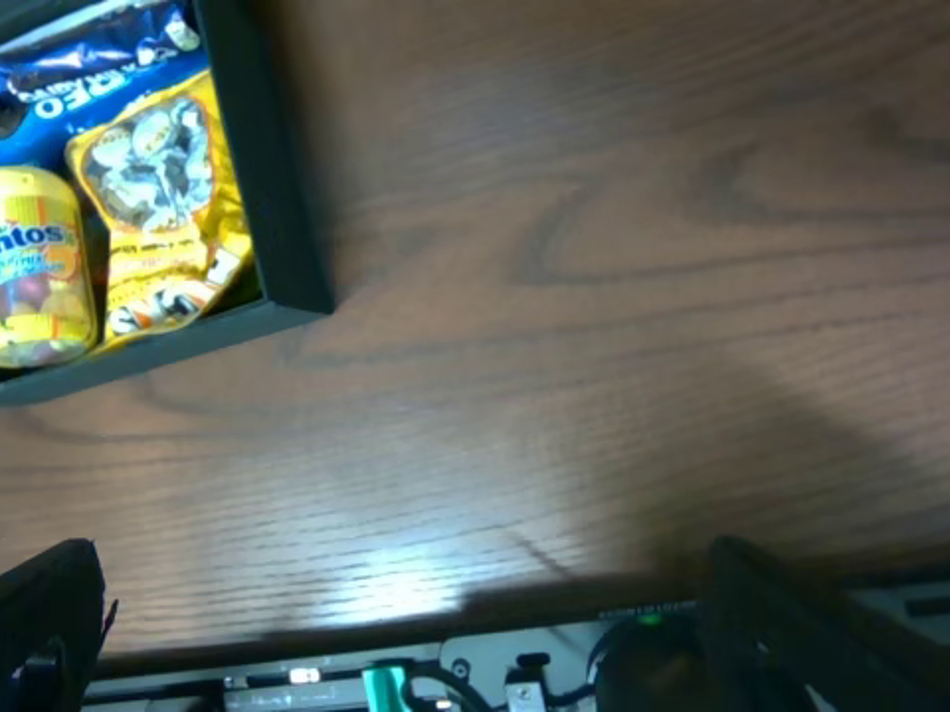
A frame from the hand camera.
hand lateral shift for the yellow snack packet seen at <149, 161> (cm): left by 12.4
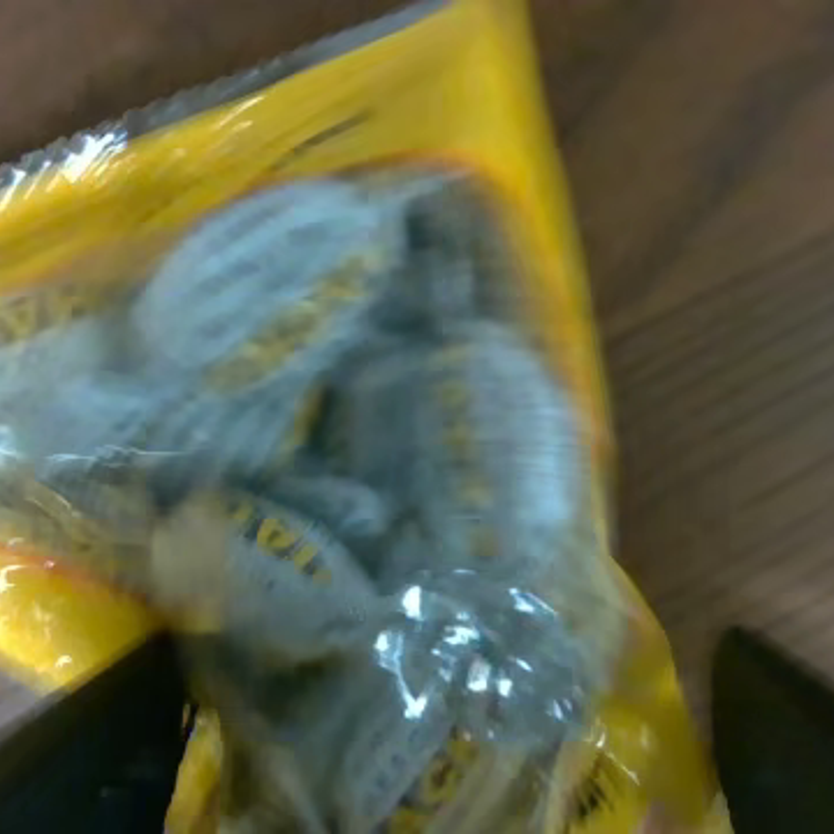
hand lateral shift for the yellow snack packet seen at <228, 323> (cm): left by 2.3
